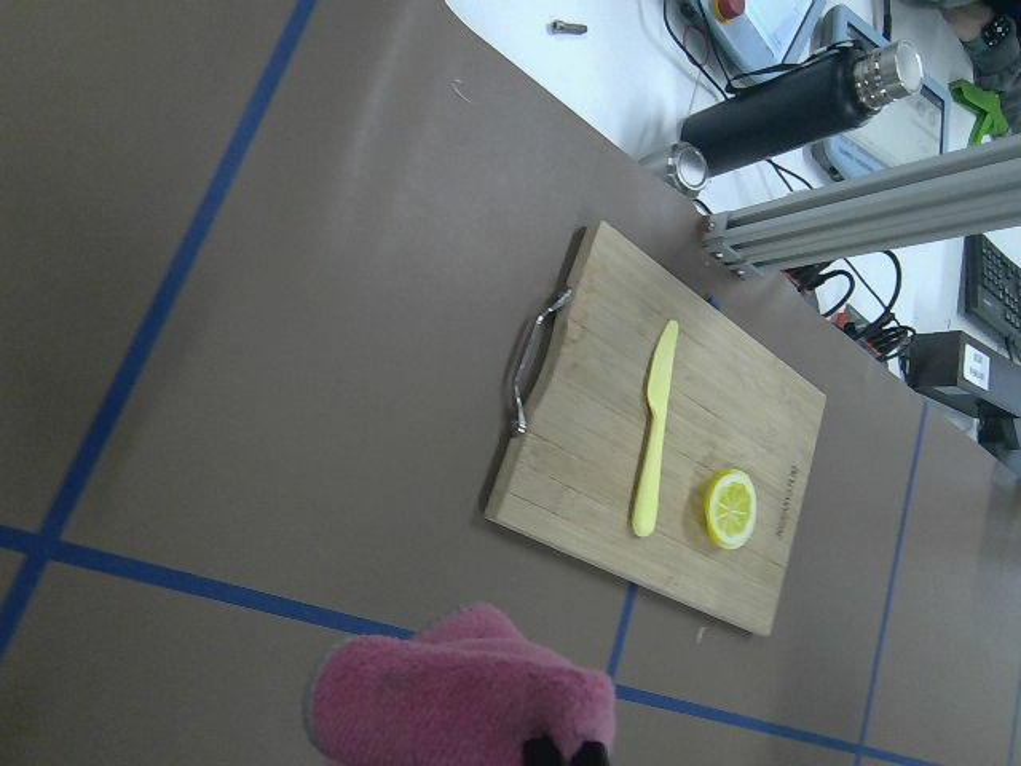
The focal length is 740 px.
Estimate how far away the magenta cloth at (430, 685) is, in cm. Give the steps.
Physical span ≈ 6.9 cm
Edge pixels: (313, 685), (611, 685)
Span in the image = 611 - 313 = 298 px
Depth = focal length · physical span / span in the image = 740 · 6.9 / 298 = 17.1 cm
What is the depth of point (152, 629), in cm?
38.6
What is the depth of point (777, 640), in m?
0.69
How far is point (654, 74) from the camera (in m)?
0.78
